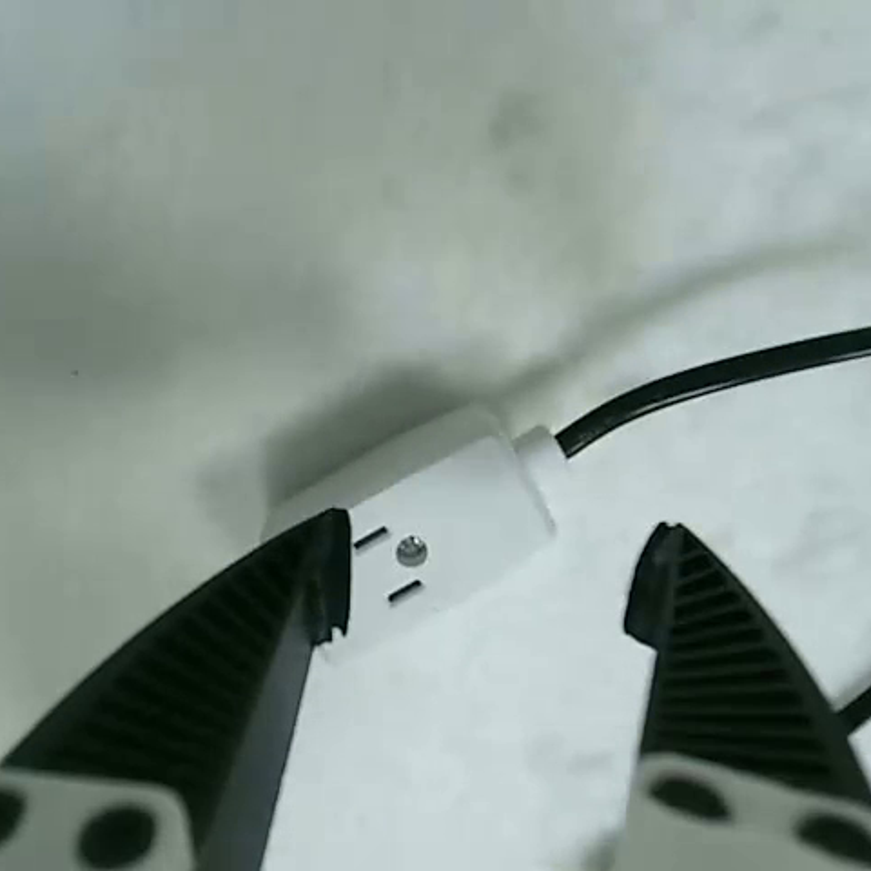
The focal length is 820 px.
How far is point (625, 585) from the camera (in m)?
0.18
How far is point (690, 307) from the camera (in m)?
0.16
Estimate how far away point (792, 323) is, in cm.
16.8
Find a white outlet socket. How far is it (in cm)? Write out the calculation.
Position in the image: (440, 516)
Opposite edges: (384, 445), (468, 594)
Size in the image = √((468 − 384)² + (594 − 445)²) = 171 px
Actual size ≈ 3.5 cm
Distance from the camera = focal length × actual size / size in the image = 820 × 3.5 / 171 = 16.8 cm
